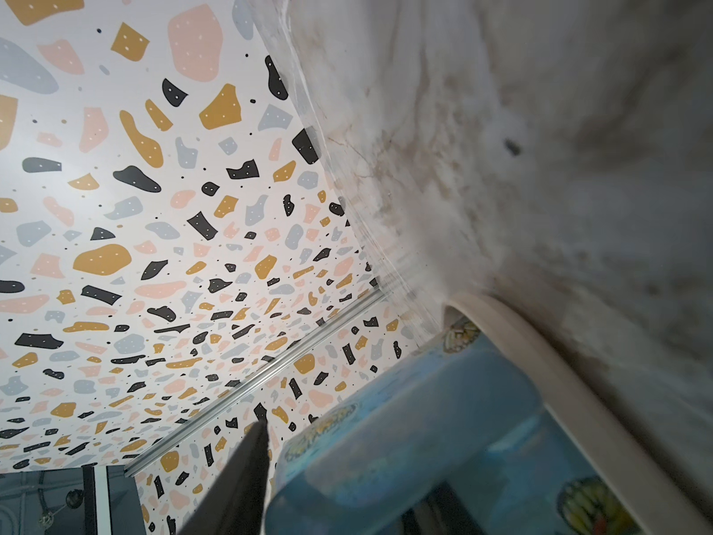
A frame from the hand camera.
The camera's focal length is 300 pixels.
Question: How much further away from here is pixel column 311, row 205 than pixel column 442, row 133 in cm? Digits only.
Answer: 43.5

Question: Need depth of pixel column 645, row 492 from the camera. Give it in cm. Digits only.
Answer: 7.9

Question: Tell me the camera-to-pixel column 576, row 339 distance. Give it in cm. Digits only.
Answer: 8.9

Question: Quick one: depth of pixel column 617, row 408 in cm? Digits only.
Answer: 9.0

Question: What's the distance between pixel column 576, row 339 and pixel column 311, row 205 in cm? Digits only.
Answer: 47.2

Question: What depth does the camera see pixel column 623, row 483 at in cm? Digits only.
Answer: 8.0

